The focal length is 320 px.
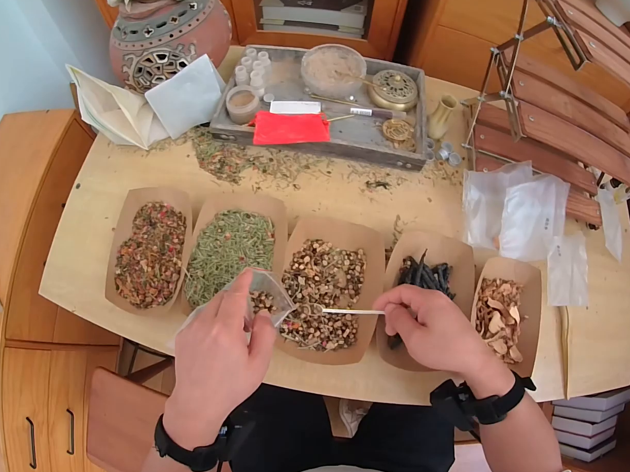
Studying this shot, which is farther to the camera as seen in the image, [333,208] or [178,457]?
[333,208]

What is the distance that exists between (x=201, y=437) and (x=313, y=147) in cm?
37.9

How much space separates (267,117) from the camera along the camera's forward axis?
16.18 inches

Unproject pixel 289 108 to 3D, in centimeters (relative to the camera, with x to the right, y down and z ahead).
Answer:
(-3.7, -18.5, 43.7)

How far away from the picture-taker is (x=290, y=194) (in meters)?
0.430

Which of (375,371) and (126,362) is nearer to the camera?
(375,371)

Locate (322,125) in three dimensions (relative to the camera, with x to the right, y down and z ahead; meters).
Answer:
(0.011, -0.150, 0.414)

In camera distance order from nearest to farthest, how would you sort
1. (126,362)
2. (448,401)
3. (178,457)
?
(178,457) < (448,401) < (126,362)

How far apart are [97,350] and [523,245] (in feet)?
3.872

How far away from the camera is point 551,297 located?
35.5cm

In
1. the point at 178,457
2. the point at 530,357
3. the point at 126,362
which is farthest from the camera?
the point at 126,362

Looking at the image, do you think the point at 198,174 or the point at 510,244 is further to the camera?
the point at 198,174

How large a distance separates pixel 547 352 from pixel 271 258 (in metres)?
0.435

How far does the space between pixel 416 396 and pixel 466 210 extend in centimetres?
25.7

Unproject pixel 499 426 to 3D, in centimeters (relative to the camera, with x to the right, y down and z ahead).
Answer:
(18.9, 20.0, 24.3)

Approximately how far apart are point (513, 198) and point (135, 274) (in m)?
0.514

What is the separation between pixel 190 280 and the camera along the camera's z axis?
1.195ft

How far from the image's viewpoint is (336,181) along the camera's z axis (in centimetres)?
43.8

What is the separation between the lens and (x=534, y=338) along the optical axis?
349mm

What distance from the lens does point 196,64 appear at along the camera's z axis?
1.259ft

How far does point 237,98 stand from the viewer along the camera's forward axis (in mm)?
444

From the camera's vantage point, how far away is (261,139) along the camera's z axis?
0.381m

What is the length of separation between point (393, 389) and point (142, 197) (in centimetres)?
42.5
